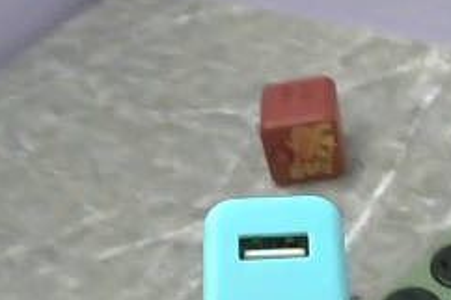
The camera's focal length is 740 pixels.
1. camera fixed. does the red cube at [302, 131] move left or right to get centred horizontally?
A. left B. right
A.
2. Is the red cube at [302, 131] less broad than 0.02 meters?
A. No B. Yes
A.
